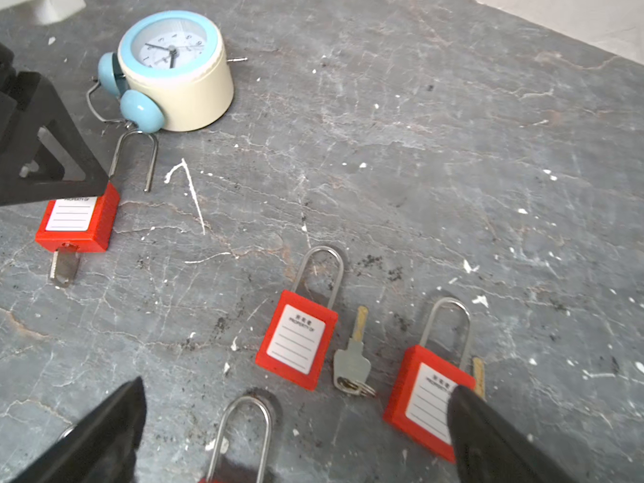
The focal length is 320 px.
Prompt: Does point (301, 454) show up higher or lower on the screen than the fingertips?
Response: lower

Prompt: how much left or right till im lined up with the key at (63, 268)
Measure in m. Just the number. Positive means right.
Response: -0.150

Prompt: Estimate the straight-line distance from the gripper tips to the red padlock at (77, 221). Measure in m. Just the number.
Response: 0.199

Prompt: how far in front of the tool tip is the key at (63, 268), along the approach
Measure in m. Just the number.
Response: 0.114

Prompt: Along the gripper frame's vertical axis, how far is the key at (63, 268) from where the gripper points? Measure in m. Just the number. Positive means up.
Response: -0.038

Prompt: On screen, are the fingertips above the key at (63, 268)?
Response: no

